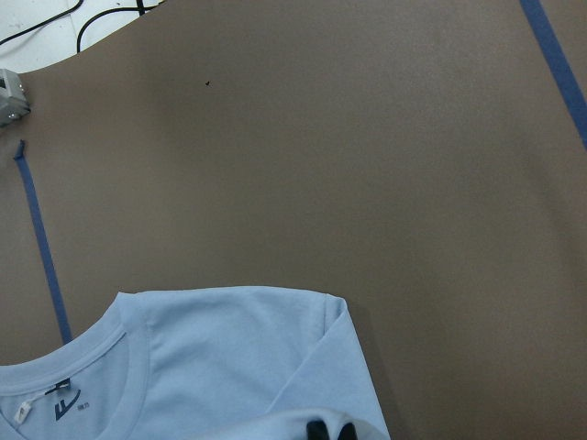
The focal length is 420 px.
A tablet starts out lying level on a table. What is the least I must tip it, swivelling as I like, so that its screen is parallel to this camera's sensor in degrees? About 17 deg
